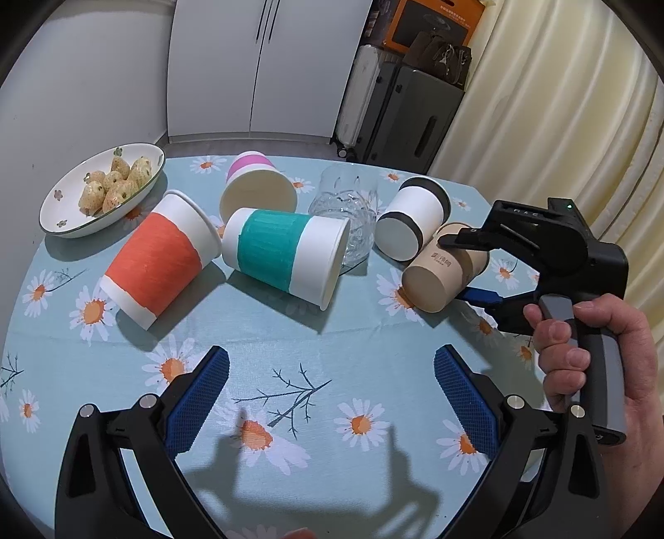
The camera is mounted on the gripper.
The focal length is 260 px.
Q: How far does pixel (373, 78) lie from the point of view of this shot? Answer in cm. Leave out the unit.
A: 97.1
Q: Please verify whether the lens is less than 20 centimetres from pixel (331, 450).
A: yep
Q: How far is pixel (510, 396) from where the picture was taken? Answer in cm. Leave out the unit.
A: 6.5
